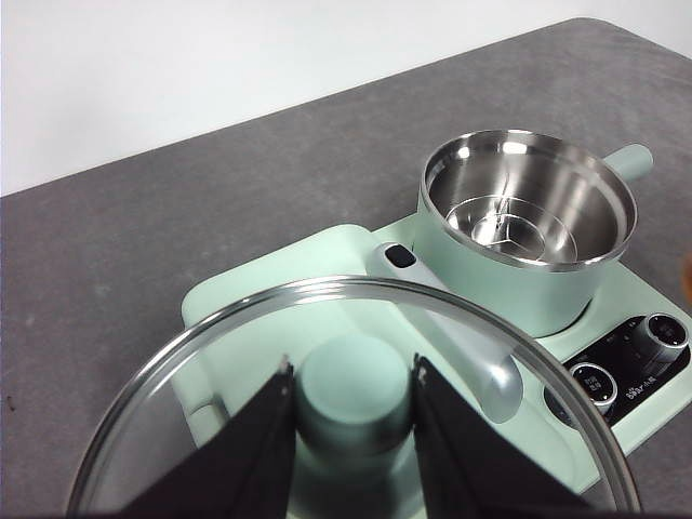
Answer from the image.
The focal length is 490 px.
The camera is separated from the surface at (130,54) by 54.9 cm.
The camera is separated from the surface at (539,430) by 30.3 cm.
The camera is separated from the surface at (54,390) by 40.6 cm.
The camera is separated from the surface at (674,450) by 38.1 cm.
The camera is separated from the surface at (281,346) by 33.9 cm.
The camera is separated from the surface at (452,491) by 8.6 cm.
